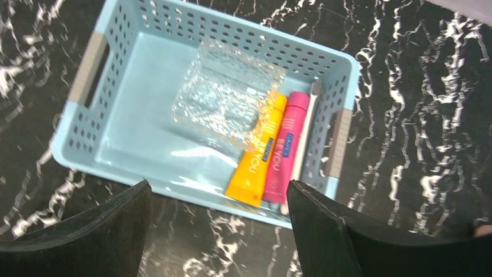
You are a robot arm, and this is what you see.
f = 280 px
Is the light-blue basket at column 121, row 141 on the left or right of the gripper as seen in the photo? Left.
Is the pink toothpaste at column 280, row 166 inside 30 centimetres of the manipulator's finger tips? (Y/N) Y.
Estimate depth: the light-blue basket at column 121, row 141. Measure in centimeters. Roughly is fine. 36 centimetres.
